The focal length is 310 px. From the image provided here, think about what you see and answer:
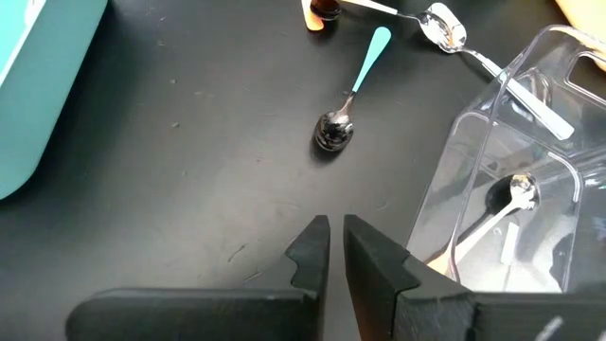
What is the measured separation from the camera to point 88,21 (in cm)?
26.1

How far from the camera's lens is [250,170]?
0.267 m

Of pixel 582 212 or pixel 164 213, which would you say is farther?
pixel 582 212

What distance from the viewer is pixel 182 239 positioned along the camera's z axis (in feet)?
0.797

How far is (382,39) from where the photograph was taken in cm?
32.7

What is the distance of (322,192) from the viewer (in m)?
0.271

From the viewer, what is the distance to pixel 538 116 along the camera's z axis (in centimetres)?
29.6

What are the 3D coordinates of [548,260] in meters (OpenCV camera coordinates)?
(0.227, 0.082, 0.283)

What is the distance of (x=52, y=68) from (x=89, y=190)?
0.314ft

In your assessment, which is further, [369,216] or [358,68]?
[358,68]

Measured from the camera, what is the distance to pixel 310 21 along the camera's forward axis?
1.046 feet

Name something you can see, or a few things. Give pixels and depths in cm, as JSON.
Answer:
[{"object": "black-bowled spoon", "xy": [346, 108], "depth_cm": 29.6}]

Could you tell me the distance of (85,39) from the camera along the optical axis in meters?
0.262

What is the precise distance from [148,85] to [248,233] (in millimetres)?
162

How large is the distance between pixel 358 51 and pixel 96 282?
31.2 centimetres

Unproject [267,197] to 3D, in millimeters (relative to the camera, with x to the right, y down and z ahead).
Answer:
(-33, 21, 263)

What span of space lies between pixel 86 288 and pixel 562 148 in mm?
448

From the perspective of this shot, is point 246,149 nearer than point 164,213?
No
